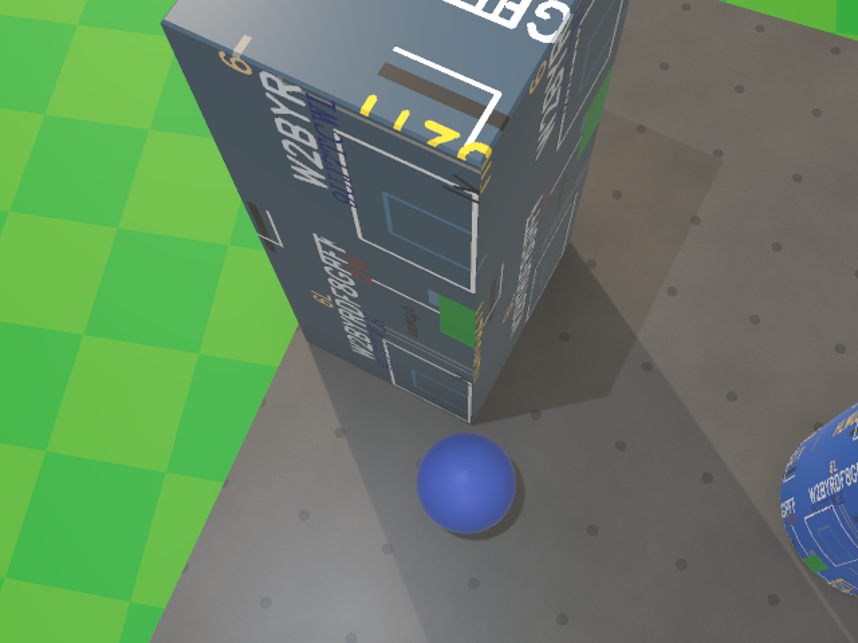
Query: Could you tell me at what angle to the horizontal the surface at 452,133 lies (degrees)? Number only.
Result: 0
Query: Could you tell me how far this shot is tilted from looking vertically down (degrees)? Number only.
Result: 20
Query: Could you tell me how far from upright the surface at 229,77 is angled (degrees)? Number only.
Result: 0
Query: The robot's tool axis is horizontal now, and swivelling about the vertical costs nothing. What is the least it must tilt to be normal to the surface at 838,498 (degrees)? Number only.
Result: 0
